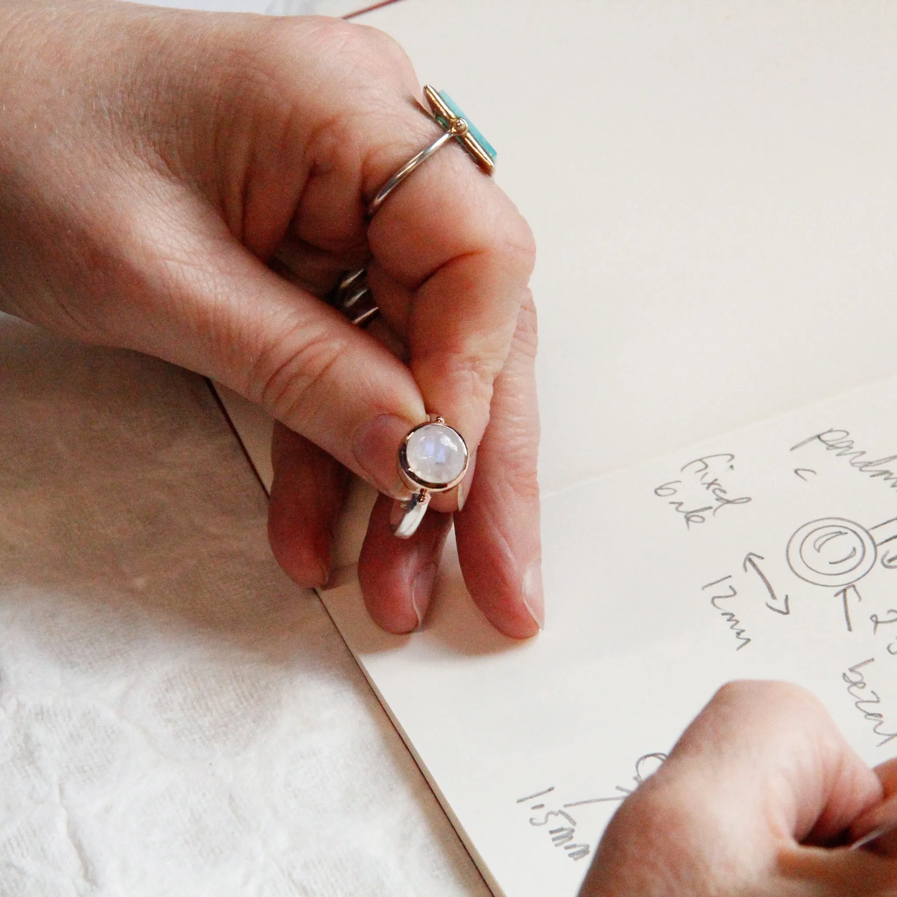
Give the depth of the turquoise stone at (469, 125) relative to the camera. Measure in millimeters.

278 mm

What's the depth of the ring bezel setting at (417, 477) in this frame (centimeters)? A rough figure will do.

25 cm

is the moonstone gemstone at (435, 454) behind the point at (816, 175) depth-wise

no

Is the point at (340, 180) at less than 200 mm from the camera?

no

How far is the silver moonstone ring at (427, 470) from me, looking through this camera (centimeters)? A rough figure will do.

26 cm

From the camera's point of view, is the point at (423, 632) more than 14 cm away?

yes

